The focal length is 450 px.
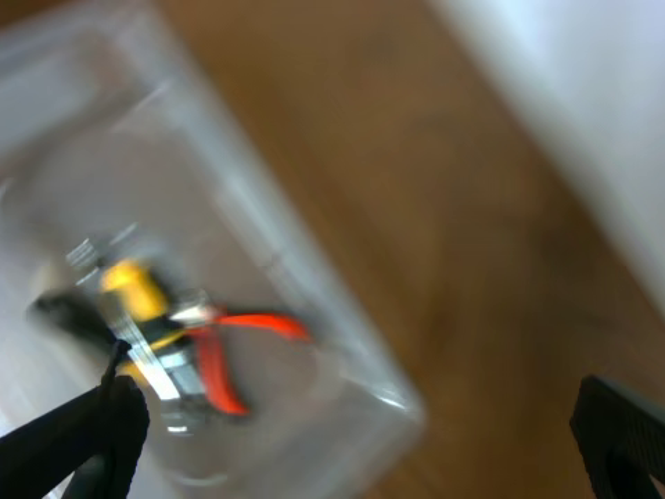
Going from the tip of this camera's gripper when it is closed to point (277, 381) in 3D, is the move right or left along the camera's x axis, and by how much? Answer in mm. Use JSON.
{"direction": "left", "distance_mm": 48}

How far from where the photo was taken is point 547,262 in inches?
16.29

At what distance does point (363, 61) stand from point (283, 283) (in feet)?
0.687

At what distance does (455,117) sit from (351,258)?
16.6cm

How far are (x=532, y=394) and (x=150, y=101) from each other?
41.3cm

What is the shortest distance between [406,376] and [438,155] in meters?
0.197

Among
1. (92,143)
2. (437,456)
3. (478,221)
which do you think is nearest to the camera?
(92,143)

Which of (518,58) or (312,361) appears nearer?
(312,361)

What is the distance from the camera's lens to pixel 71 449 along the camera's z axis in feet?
0.245

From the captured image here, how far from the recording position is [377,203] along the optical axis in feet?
1.280

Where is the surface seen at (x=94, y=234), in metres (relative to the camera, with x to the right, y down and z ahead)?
(-0.179, -0.011, 0.348)

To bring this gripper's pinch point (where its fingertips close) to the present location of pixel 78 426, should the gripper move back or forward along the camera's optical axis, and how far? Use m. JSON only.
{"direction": "back", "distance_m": 0.019}

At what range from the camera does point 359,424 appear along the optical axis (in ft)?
1.210

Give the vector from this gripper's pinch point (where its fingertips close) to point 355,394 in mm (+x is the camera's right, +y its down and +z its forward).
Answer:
(14, 85, 276)

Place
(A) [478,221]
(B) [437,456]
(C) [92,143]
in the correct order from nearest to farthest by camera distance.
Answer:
(C) [92,143], (B) [437,456], (A) [478,221]

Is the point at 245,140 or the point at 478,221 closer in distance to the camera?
the point at 245,140

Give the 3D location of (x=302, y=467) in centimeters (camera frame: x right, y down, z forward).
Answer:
(-2.3, 17.3, 35.8)

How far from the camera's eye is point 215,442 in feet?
1.143

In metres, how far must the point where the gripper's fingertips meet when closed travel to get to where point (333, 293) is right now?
0.281

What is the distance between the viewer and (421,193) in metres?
0.398

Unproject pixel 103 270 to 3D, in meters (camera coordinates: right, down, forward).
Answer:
(-0.172, 0.016, 0.346)

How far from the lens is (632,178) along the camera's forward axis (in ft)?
1.241

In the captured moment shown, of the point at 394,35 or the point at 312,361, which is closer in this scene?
the point at 312,361

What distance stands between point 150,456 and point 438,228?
0.293 m

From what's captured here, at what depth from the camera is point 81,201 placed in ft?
1.143

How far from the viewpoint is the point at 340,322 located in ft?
1.227

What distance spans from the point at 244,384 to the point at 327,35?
0.305 m
